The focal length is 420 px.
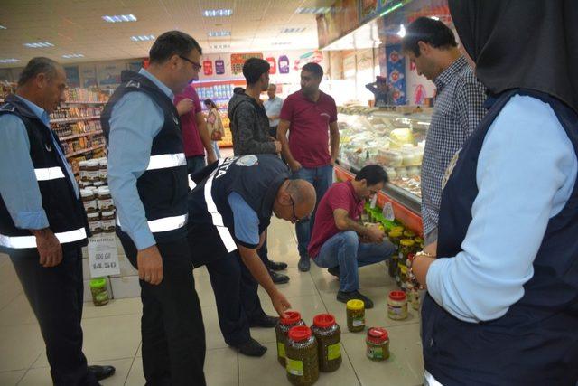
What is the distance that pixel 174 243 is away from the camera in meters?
1.99

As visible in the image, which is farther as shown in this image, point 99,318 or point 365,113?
point 365,113

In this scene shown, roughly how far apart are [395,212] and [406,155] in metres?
0.67

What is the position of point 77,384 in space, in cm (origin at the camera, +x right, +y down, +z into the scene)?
(-116, 105, 230)

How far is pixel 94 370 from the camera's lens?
2629 mm

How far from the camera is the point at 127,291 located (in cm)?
375

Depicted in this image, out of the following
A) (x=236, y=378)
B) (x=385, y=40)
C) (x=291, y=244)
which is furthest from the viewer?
(x=385, y=40)

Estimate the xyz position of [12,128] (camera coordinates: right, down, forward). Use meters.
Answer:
(-1.37, -0.32, 2.09)

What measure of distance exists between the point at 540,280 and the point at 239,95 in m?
3.16

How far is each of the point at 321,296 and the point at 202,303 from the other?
3.27ft

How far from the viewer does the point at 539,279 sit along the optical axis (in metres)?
0.81

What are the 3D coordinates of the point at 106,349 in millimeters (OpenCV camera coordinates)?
(-1286, 1098, 2965)

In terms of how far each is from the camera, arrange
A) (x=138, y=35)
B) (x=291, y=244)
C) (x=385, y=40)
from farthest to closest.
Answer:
(x=138, y=35) > (x=385, y=40) > (x=291, y=244)

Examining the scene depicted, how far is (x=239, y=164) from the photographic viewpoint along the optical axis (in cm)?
221

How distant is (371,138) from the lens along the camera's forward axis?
546 cm

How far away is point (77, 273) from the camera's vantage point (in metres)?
2.39

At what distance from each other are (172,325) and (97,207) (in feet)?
6.94

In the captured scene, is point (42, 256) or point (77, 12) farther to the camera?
point (77, 12)

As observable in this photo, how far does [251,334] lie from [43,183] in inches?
65.9

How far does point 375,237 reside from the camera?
3482mm

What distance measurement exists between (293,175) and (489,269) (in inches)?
141

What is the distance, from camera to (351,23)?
23.2ft
